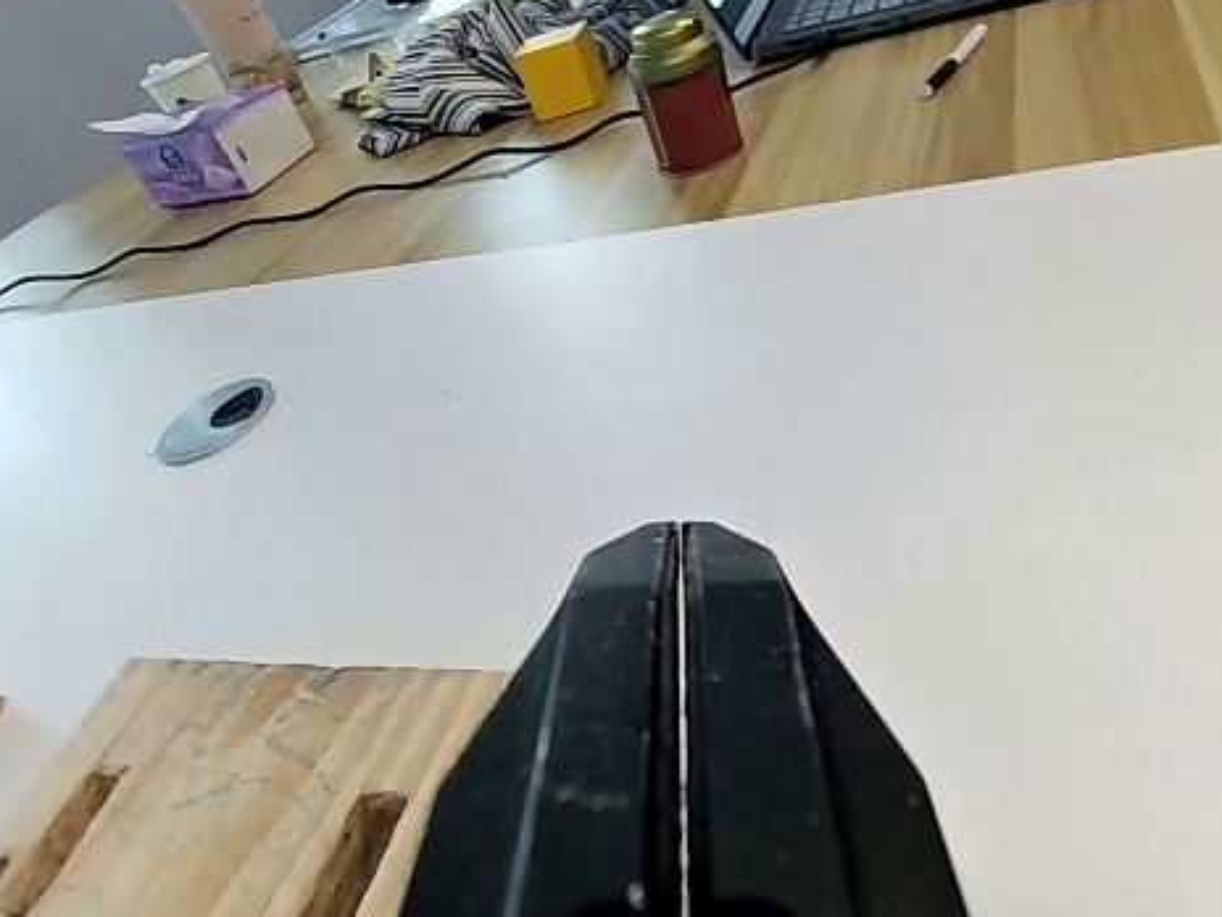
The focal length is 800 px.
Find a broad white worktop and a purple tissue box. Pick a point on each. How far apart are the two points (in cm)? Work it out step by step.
Broad white worktop: at (1181, 417), depth ≈ 22.4 cm
Purple tissue box: at (206, 138), depth ≈ 67.5 cm
Gap in the image plane ≈ 60.9 cm
Depth gap = 67.5 − 22.4 = 45.1 cm
Straight-line distance = √(gap in the image plane² + depth gap²) = √(60.9² + 45.1²) = 75.8 cm
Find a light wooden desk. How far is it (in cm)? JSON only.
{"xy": [1181, 48], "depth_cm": 39.5}
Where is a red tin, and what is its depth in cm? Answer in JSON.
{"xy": [683, 96], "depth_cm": 44.0}
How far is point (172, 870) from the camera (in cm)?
19.0
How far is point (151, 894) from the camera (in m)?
0.187
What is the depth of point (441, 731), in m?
0.199
